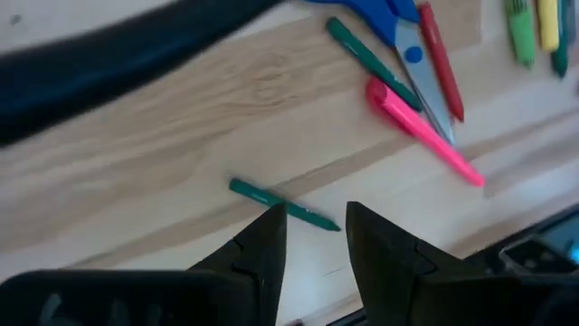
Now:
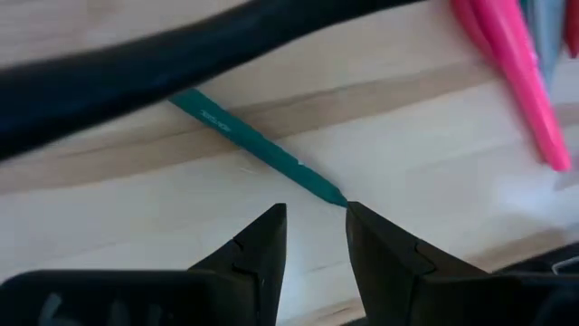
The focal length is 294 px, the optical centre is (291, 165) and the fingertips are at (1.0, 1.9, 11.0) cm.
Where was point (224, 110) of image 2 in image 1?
[261, 190]
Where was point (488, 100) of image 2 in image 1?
[416, 154]
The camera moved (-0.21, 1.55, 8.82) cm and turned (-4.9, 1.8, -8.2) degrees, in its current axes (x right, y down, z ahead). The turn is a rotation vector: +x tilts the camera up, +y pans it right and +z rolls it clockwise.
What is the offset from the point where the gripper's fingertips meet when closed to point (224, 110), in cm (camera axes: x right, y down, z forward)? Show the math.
Match in image 1: (261, 190)
Lens distortion: small
With the camera's turn undone = (261, 190) rotated by (4.9, -1.8, 8.2) degrees = (250, 160)
Disparity in y = 160 - 110 = 50 px
Pixels from centre = 160 - 165 = -5 px
Depth = (focal length · move down - pixels from centre · move ahead) / disparity = (294 · 1.55 - (-5) · 8.82) / 50 = (455.7 - (-44.1)) / 50 = 499.8 / 50 = 10.0 cm
Right of the camera = (x - centre x) · depth / focal length = (224 - 291) · 10.0 / 294 = -2.3 cm
Down from the camera = (y - centre y) · depth / focal length = (110 - 165) · 10.0 / 294 = -1.9 cm
Offset = (right, down, depth) - fingertips = (-2.3, -1.9, 10.0) - (1.0, 1.9, 11.0) = (-3.3, -3.8, -1.0) cm
Would closing now pinch that exact spot? no
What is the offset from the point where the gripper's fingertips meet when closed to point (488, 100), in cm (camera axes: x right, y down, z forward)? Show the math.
Match in image 1: (416, 154)
Lens distortion: small
With the camera's turn undone = (416, 154) rotated by (4.9, -1.8, 8.2) degrees = (408, 146)
Disparity in x = 408 - 488 = -80 px
Pixels from centre = 408 - 291 = 117 px
Depth = (focal length · move right - pixels from centre · move ahead) / disparity = (294 · (-0.21) - 117 · 8.82) / (-80) = (-61.74 - 1031.94) / (-80) = -1093.68 / (-80) = 13.7 cm
Right of the camera ≈ 9.4 cm
Down from the camera ≈ -3.1 cm
Offset = (right, down, depth) - fingertips = (9.4, -3.1, 13.7) - (1.0, 1.9, 11.0) = (8.4, -5.0, 2.7) cm
Would closing now pinch that exact spot? no
